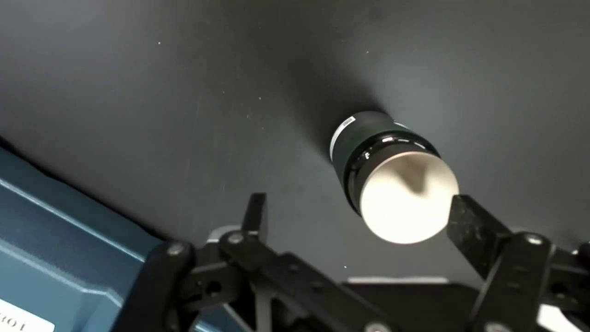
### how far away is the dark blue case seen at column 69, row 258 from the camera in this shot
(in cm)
The camera sees the dark blue case seen at column 69, row 258 at a depth of 23.9 cm.

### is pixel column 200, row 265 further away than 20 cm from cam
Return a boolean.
False

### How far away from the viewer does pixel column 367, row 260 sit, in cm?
The camera is separated from pixel column 367, row 260 by 33.2 cm.

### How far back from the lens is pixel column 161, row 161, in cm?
The camera's distance to pixel column 161, row 161 comes out to 29.3 cm.

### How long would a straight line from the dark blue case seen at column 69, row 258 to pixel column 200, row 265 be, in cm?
Measured point to point, the dark blue case seen at column 69, row 258 and pixel column 200, row 265 are 18.6 cm apart.

